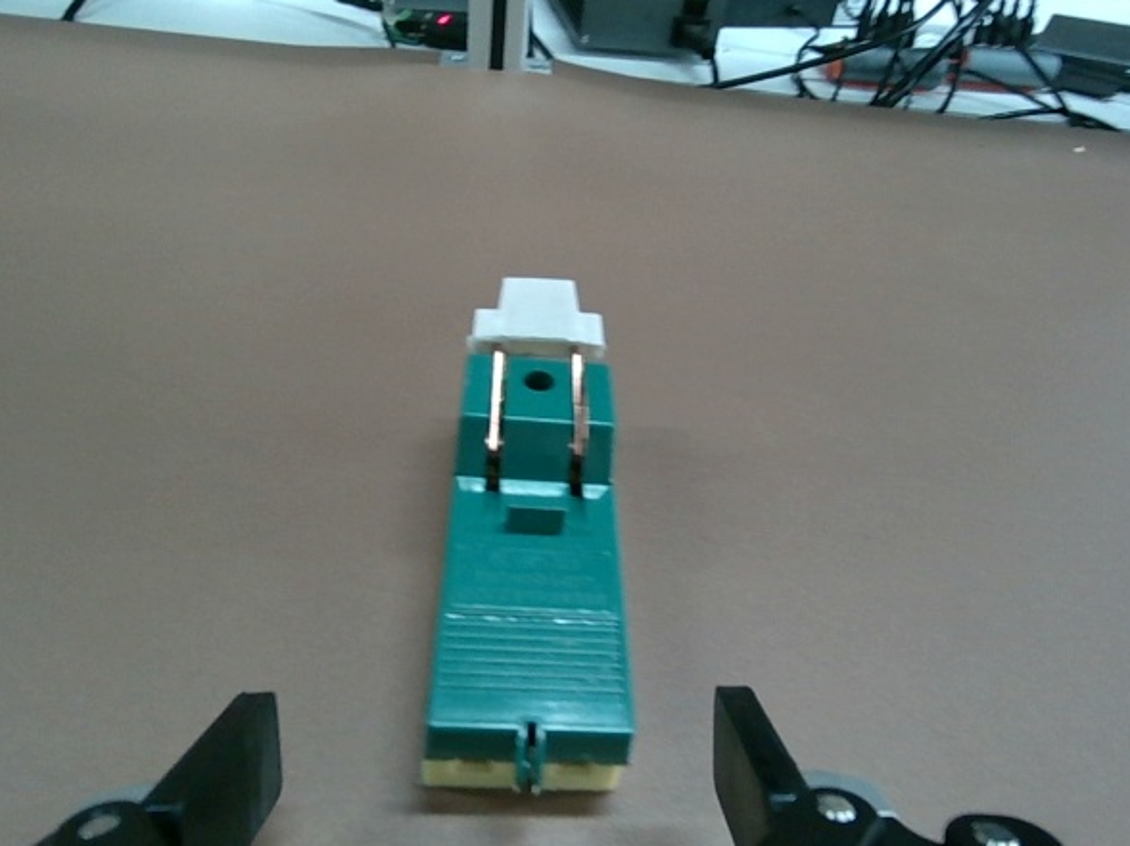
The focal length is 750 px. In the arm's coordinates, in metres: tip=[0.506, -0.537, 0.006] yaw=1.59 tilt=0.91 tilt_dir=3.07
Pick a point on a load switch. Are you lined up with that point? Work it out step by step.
Load switch: pixel (530, 609)
Spot straight below the gripper: (500, 705)
Error right in the image ≈ 0.005 m
Error up in the image ≈ 0.014 m
Image right, in the arm's axes = (cos(yaw), sin(yaw)) = (cos(1.59), sin(1.59)) = (-0.019, 1.000)
Image up, in the arm's axes = (-sin(yaw), cos(yaw)) = (-1.000, -0.019)
Move = error right × image right + error up × image up = 0.005 × (-0.019, 1.000) + 0.014 × (-1.000, -0.019) = (-0.014, 0.005) m
New position = tip + move = (0.506, -0.537) + (-0.014, 0.005) = (0.492, -0.532) m
Length of the move = √((-0.014)² + 0.005²) = 0.015 m
Lined up (within 0.02 m)? 0.015 < 0.02, so yes
